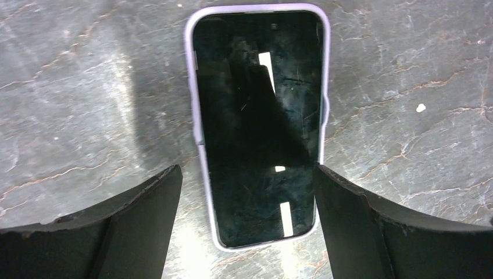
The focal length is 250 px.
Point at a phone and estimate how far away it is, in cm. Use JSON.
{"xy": [257, 46], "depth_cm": 13.9}
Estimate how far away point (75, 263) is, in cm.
5.9
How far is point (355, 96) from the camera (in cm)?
16.3
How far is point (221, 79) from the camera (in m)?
0.14
